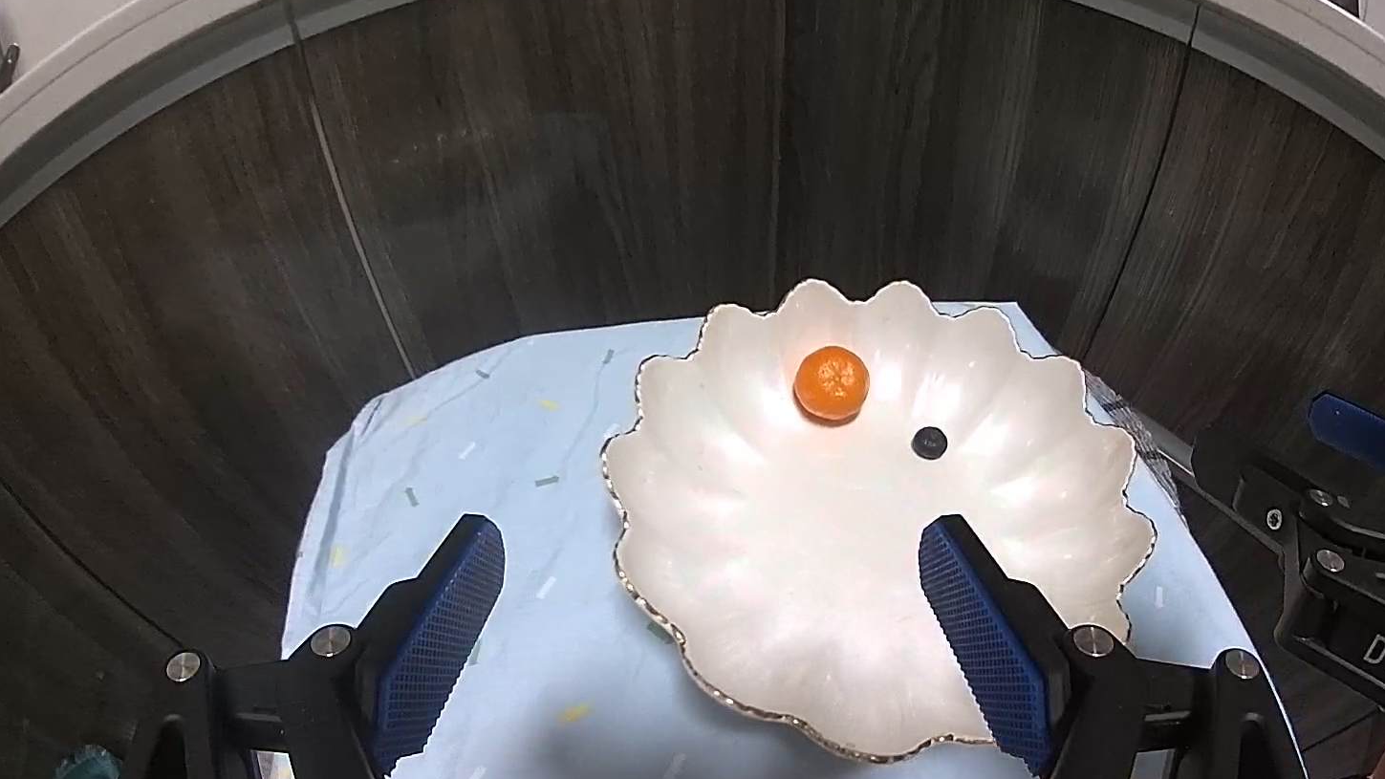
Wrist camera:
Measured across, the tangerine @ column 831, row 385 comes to 5 cm.
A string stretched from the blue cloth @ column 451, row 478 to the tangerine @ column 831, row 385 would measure 24 cm.
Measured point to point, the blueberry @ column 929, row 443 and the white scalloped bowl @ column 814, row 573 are 11 cm apart.
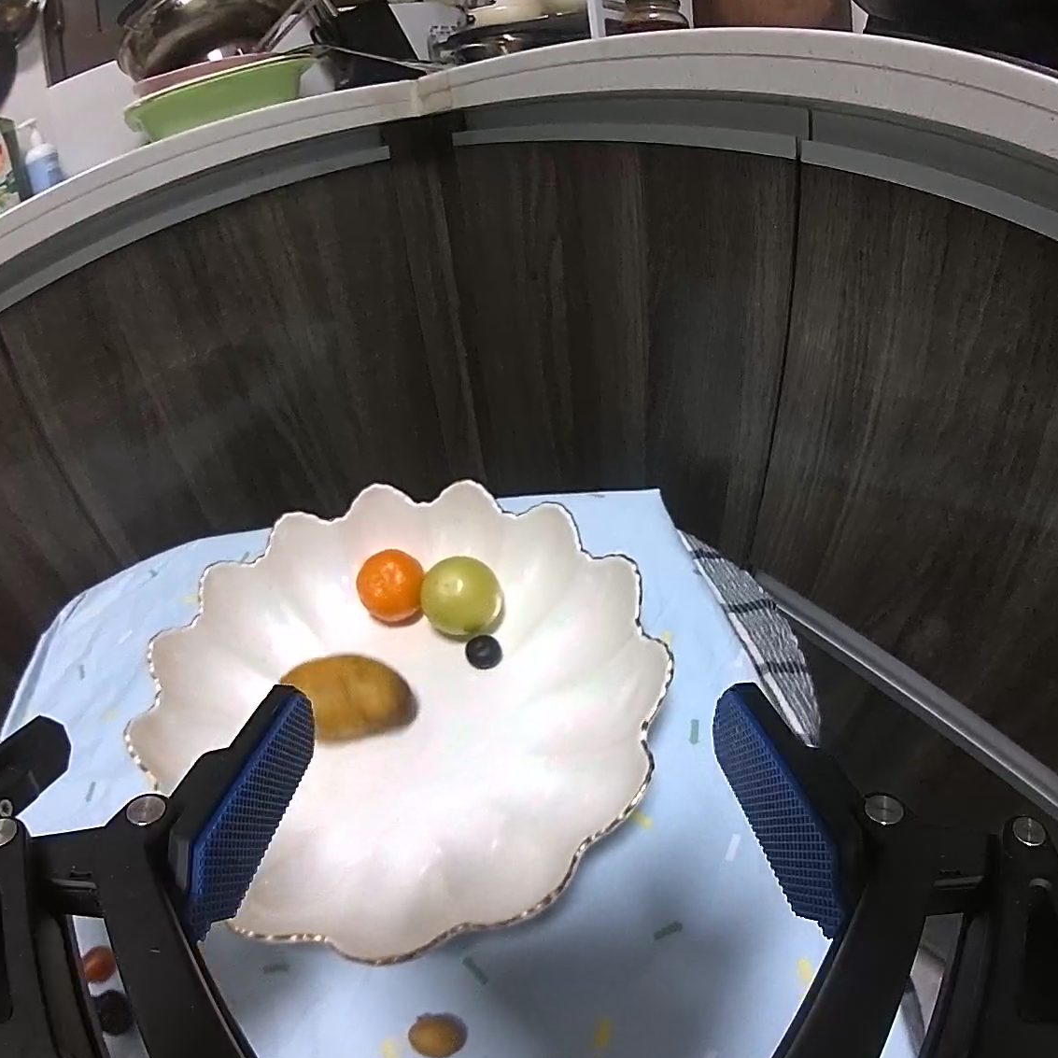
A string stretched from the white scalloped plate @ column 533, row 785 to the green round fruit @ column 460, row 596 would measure 12 cm.
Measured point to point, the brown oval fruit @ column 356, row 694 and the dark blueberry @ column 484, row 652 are 8 cm apart.
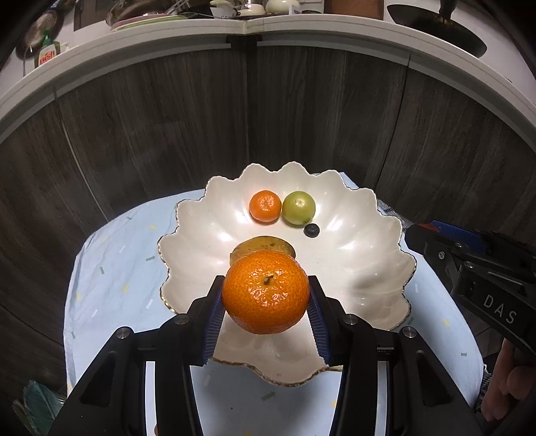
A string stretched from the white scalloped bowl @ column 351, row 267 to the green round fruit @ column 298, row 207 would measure 11 cm.
